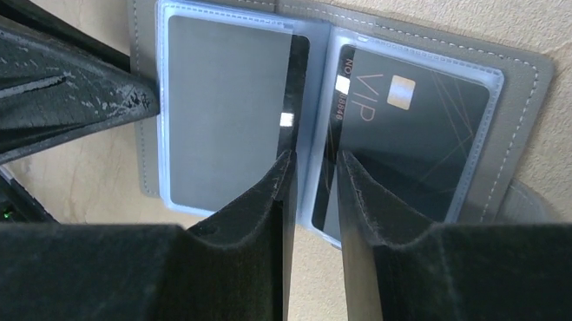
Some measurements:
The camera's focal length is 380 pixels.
[request] If you stood beside the camera facing the same way as the lens, which side is the black VIP card at (406,108) on, right or left? Answer in JSON.
[reply] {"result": "right"}
[request] Which side edge, left or right, would the black VIP card at (406,108) leave the frame through if it took the shortest horizontal path out? Answer in JSON.
[reply] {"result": "right"}
